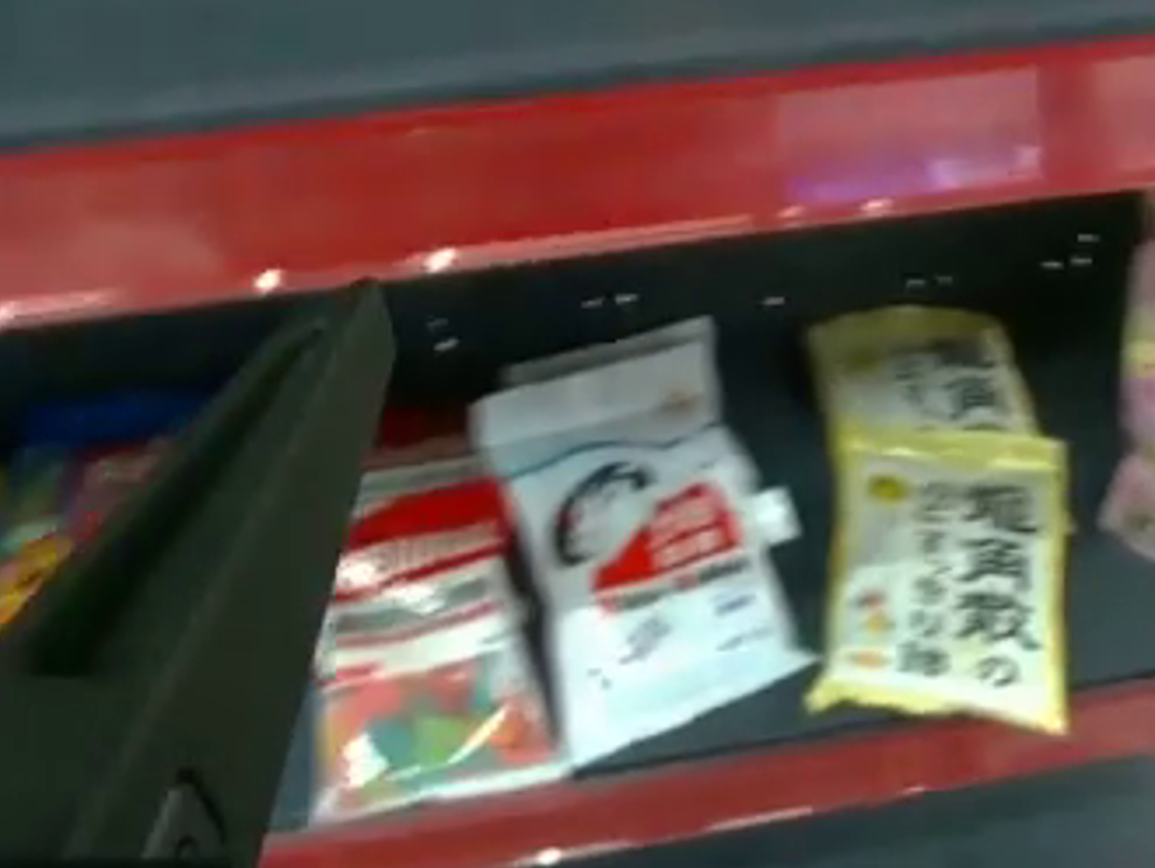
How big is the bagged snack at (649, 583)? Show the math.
Physical size ≈ 20.8 cm
Edge pixels: (584, 374), (691, 718)
Size in pixels = √((691 − 584)² + (718 − 374)²) = 360 px
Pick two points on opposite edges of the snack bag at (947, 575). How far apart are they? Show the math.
Physical size ≈ 12.8 cm
Edge pixels: (834, 564), (1063, 587)
Size in pixels = √((1063 − 834)² + (587 − 564)²) = 230 px
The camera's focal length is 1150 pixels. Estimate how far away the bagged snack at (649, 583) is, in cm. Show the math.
Depth = focal length × physical size ÷ size in pixels = 1150 × 20.8 ÷ 360 = 66.4 cm
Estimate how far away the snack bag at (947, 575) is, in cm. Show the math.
Depth = focal length × physical size ÷ size in pixels = 1150 × 12.8 ÷ 230 = 64.0 cm
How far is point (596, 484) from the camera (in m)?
0.651
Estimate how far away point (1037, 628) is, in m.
0.619
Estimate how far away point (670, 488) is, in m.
0.652
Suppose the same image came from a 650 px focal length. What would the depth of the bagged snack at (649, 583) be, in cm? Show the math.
Depth = focal length × physical size ÷ size in pixels = 650 × 20.8 ÷ 360 = 37.6 cm
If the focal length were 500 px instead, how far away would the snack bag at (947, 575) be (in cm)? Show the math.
Depth = focal length × physical size ÷ size in pixels = 500 × 12.8 ÷ 230 = 27.8 cm
